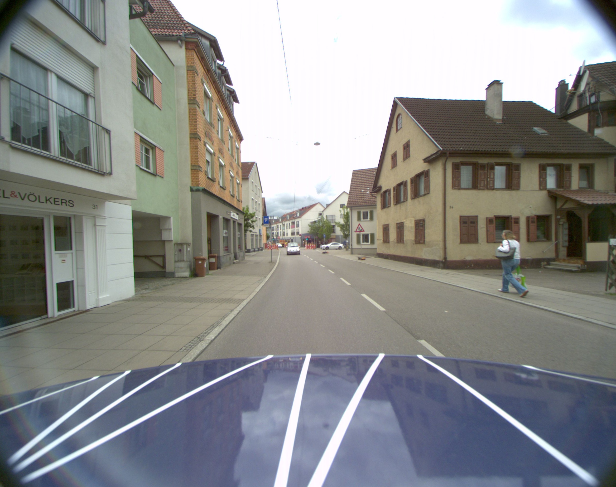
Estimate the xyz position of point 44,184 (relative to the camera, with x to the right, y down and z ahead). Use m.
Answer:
(-4.49, -1.04, 3.67)

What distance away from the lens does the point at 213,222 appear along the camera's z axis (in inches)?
499

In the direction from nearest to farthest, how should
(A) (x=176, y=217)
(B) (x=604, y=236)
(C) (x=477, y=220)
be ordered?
(A) (x=176, y=217)
(C) (x=477, y=220)
(B) (x=604, y=236)

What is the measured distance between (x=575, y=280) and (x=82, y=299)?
1679cm

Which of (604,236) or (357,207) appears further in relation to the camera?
(357,207)

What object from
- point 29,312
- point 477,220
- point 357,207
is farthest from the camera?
point 357,207

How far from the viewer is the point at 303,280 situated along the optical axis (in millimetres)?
9460

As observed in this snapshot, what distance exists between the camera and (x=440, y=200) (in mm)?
10845

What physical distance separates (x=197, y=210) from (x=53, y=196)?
19.7 ft

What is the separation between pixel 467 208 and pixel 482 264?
2918mm

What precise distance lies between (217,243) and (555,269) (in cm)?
1784

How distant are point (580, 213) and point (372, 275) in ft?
33.7

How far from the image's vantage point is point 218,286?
8.42 metres

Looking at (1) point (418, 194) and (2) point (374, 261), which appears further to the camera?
(2) point (374, 261)

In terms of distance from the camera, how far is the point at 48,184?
3729mm

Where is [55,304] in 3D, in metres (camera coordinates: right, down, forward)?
(-5.48, 1.26, 4.67)

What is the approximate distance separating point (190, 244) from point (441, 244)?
40.2 ft

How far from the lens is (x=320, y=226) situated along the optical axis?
5986 cm

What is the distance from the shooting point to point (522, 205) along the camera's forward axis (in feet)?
36.5

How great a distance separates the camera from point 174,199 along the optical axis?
9802 mm

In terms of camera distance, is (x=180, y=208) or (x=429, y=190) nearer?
(x=180, y=208)

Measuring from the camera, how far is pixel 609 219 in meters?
10.5

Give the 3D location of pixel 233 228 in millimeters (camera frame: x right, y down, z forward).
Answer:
(-5831, -1298, 16574)
